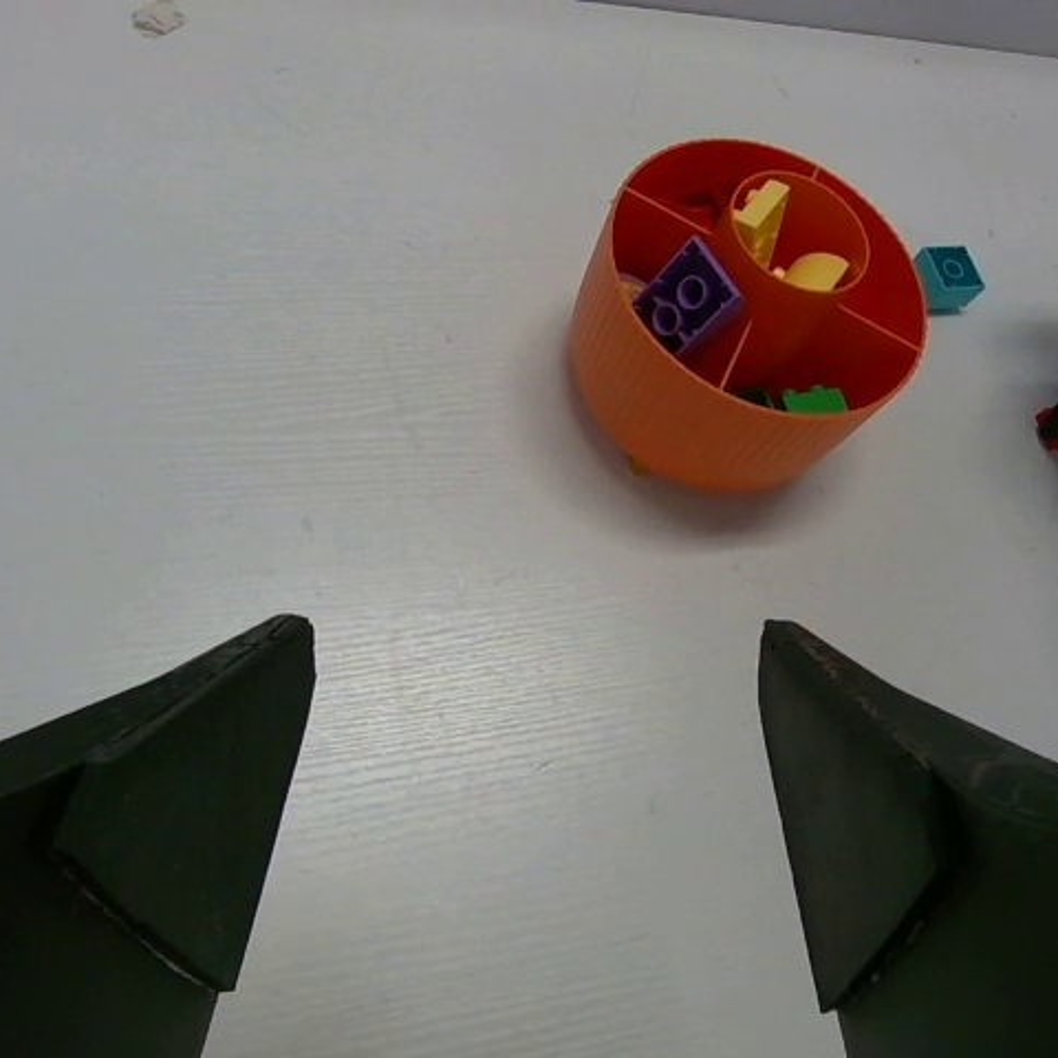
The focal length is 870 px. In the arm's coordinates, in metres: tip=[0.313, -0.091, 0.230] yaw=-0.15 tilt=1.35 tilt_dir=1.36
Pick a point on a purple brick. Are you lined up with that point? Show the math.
Purple brick: at (691, 303)
Going straight down, the gripper lands at: (402, 818)
Error right in the picture ≈ 0.089 m
Error up in the picture ≈ 0.192 m
Picture right, in the arm's axes = (cos(yaw), sin(yaw)) = (cos(-0.15), sin(-0.15)) = (0.989, -0.149)
Picture up, in the arm's axes = (-sin(yaw), cos(yaw)) = (0.149, 0.989)
Move = error right · picture right + error up · picture up = 0.089 · (0.989, -0.149) + 0.192 · (0.149, 0.989) = (0.117, 0.177) m
New position = tip + move = (0.313, -0.091) + (0.117, 0.177) = (0.430, 0.086) m
Length of the move = √(0.117² + 0.177²) = 0.212 m
Lined up (within 0.02 m)? 0.212 ≥ 0.02, so no
